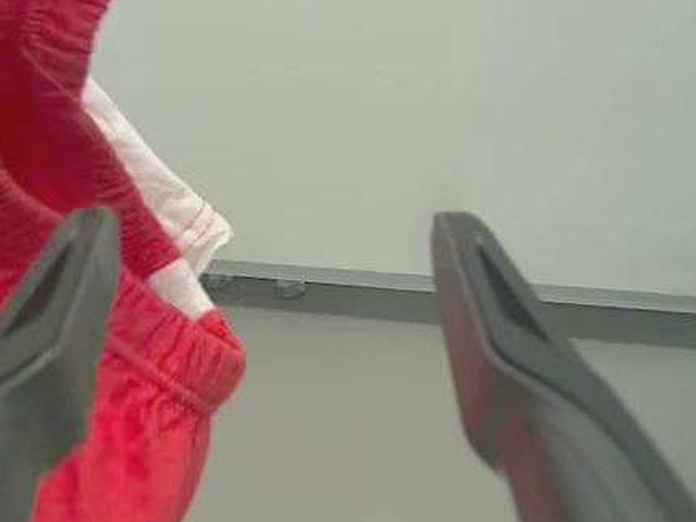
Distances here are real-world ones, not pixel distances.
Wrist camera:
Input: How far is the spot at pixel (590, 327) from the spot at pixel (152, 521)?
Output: 74.4 cm
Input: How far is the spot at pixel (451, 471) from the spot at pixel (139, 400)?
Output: 57.3 cm
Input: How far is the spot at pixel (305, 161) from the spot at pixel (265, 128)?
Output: 5.3 cm
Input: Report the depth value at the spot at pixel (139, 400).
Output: 19.6 cm
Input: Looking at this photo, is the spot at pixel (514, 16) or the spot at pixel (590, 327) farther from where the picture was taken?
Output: the spot at pixel (590, 327)
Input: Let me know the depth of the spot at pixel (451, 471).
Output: 73.2 cm
